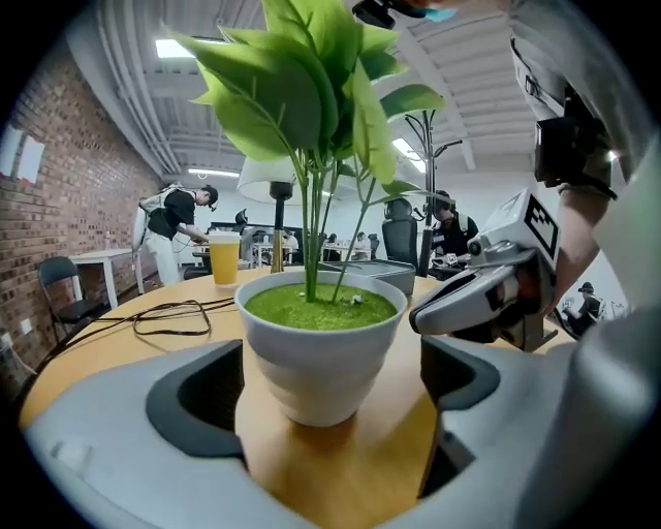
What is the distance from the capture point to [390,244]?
1.38 meters

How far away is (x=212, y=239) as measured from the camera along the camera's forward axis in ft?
1.09

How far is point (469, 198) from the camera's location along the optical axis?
2794 mm

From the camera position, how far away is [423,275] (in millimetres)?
797

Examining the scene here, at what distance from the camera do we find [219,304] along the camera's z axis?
0.28m

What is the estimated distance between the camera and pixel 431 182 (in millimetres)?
712
